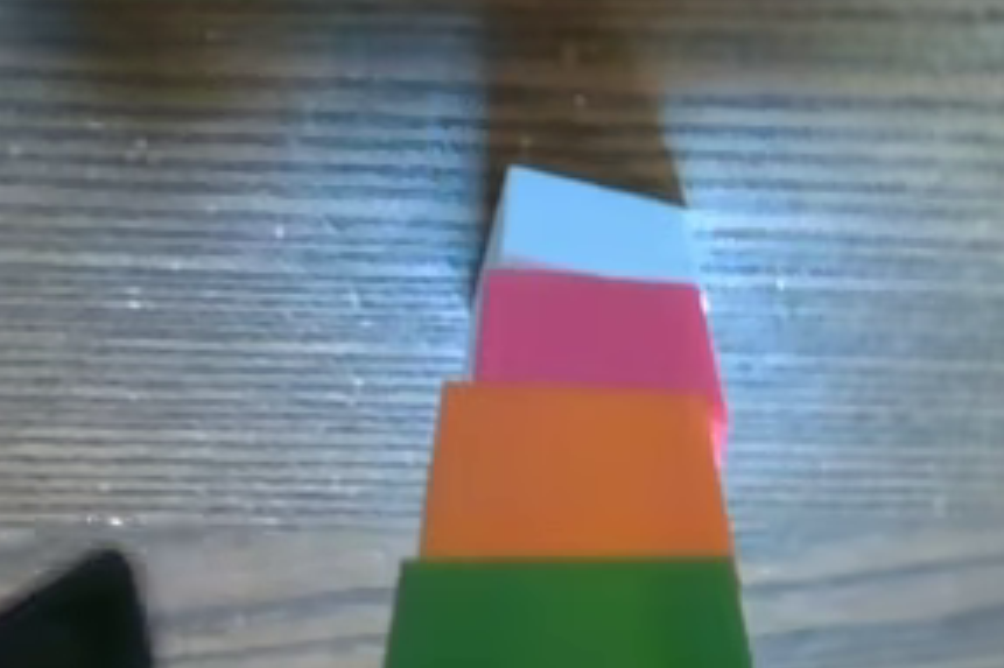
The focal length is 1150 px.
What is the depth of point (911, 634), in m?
0.20
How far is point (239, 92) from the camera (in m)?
0.15
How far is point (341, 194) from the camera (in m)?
0.16
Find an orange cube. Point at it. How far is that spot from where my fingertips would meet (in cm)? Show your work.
Where the fingertips would meet: at (593, 612), depth ≈ 9.9 cm
Orange cube: at (575, 473), depth ≈ 9.9 cm
Forward = object depth - fingertip depth = 9.9 - 9.9 = 0.0 cm
Right of the fingertips ≈ -0.2 cm
Down from the fingertips ≈ -1.2 cm
Total distance = √(forward² + right² + down²) = √(0.0² + (-0.2)² + (-1.2)²) = 1.2 cm
